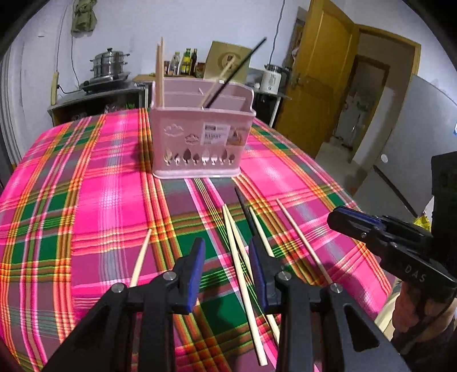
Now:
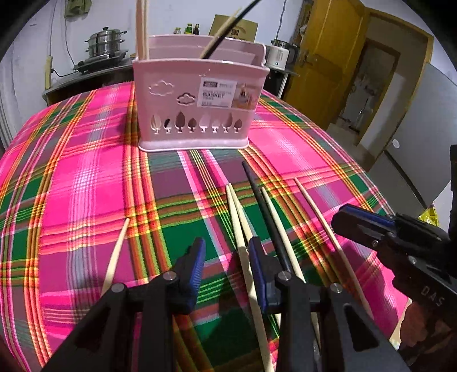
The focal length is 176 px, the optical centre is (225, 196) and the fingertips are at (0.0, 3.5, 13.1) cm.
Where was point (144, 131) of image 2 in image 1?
[158, 162]
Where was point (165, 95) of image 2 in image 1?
[176, 136]
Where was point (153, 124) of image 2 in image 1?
[166, 157]
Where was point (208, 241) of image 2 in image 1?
[210, 246]
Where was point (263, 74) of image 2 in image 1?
[251, 118]
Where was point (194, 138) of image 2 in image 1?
[197, 169]
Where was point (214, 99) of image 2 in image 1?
[213, 139]
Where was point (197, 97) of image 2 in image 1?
[200, 137]
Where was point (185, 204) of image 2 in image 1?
[192, 219]
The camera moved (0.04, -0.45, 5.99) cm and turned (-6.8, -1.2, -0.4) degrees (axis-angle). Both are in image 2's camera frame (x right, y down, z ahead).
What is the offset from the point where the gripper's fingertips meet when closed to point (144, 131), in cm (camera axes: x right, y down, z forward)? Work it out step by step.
Match in image 1: (158, 162)
Lens distortion: too large to triangulate
Depth ≈ 17.7 cm
Right of the camera ≈ -9.4 cm
Down from the camera ≈ -7.5 cm
Offset = (right, down, depth) - fingertips = (-9.4, -7.5, 17.7) - (0.0, 3.5, 13.1) = (-9.4, -11.0, 4.6) cm
Is that point where the fingertips would close? no
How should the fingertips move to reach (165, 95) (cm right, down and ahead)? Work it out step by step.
Match in image 1: (176, 136)
Lens distortion: too large to triangulate
Depth ≈ 15.0 cm
Right of the camera ≈ -6.1 cm
Down from the camera ≈ -10.3 cm
Offset = (right, down, depth) - fingertips = (-6.1, -10.3, 15.0) - (0.0, 3.5, 13.1) = (-6.1, -13.8, 1.9) cm
Is that point where the fingertips would close? no
